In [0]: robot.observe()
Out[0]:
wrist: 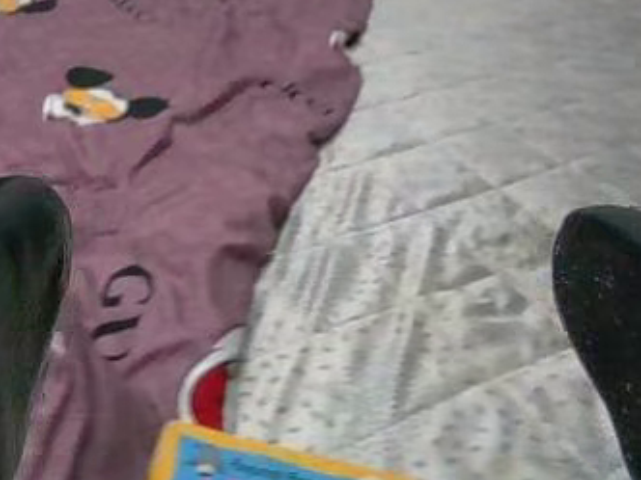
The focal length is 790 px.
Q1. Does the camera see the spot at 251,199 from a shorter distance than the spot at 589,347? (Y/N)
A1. N

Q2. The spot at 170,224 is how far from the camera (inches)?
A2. 25.1 inches

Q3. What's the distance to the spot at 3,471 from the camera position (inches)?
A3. 3.2 inches

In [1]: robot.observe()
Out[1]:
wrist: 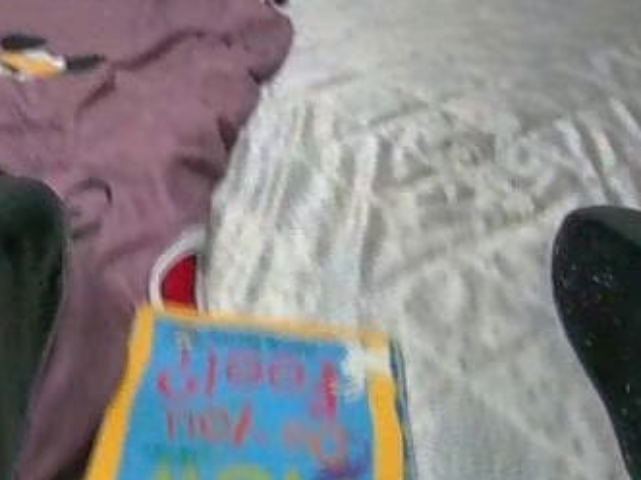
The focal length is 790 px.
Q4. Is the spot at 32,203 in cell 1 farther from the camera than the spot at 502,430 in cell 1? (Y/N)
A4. N

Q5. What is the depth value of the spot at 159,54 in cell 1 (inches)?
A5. 32.0 inches

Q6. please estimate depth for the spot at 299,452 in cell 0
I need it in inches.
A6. 19.9 inches

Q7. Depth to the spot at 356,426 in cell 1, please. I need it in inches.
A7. 17.4 inches

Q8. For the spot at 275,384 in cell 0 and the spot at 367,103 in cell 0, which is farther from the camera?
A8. The spot at 367,103 in cell 0

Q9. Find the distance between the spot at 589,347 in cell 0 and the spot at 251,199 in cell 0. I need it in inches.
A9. 22.7 inches

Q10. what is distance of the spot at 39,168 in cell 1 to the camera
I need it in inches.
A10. 24.2 inches

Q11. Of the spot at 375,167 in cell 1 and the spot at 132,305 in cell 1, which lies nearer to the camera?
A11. The spot at 132,305 in cell 1

